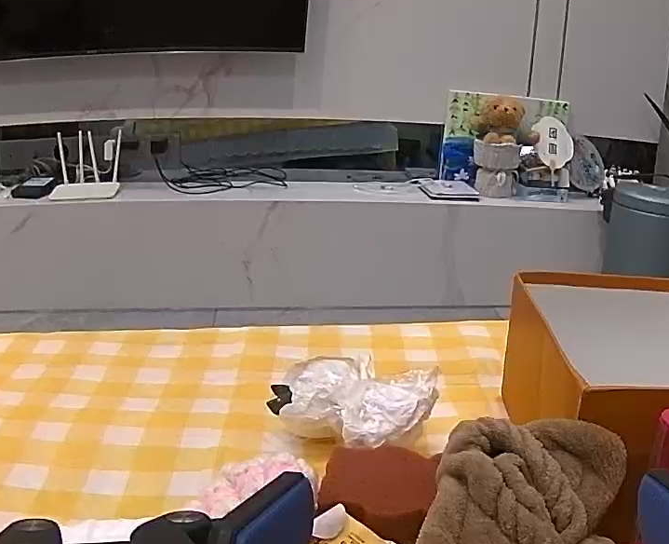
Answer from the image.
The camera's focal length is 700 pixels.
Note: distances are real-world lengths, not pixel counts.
The vector from point [216, 159] to point [664, 133] has a length of 145 centimetres.
Depth-wise, of point [664, 133] and point [618, 190], the nearer is point [618, 190].
From the viewpoint of this photo, point [185, 109] is 199 centimetres away.
